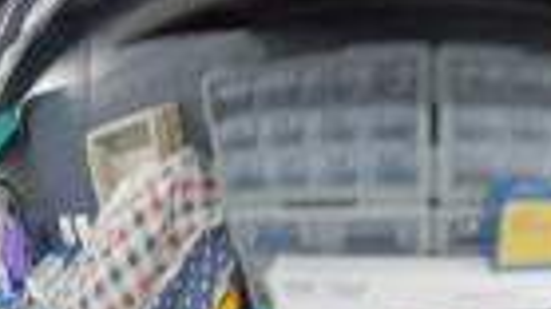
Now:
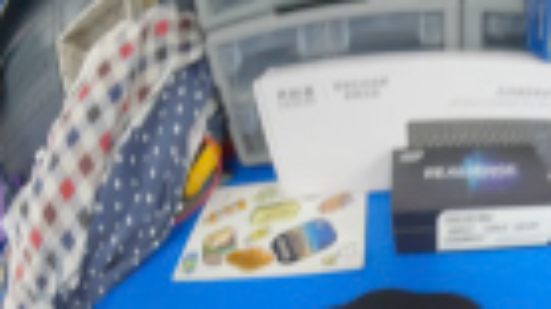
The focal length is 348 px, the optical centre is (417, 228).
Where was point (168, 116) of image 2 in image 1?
[197, 272]
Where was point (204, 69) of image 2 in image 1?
[225, 234]
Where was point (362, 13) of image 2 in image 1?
[352, 218]
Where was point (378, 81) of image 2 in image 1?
[362, 285]
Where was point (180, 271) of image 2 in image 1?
out of view
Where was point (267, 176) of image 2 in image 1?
out of view
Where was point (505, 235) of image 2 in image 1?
out of view
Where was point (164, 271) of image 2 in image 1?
out of view
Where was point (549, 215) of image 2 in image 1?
out of view
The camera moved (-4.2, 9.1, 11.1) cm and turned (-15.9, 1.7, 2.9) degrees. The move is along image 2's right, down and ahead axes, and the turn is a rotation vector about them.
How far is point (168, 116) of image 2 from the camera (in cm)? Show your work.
Same point in image 1: (197, 272)
Lens distortion: too large to triangulate
Estimated depth ≈ 30.3 cm
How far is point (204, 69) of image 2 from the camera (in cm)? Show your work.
Same point in image 1: (225, 234)
Lens distortion: too large to triangulate
Estimated depth ≈ 33.2 cm
